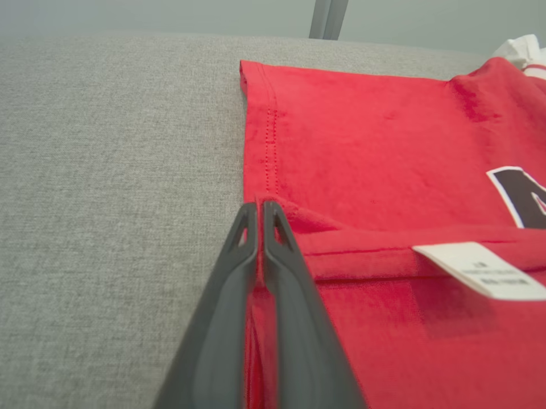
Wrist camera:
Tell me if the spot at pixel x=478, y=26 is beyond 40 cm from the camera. yes
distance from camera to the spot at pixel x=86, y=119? 16.5 cm
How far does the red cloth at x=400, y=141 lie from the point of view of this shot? 18.2 cm
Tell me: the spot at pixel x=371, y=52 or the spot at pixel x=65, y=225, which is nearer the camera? the spot at pixel x=65, y=225
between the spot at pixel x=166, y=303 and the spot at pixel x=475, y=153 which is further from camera the spot at pixel x=475, y=153
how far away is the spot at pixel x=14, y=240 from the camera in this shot 11.3 cm
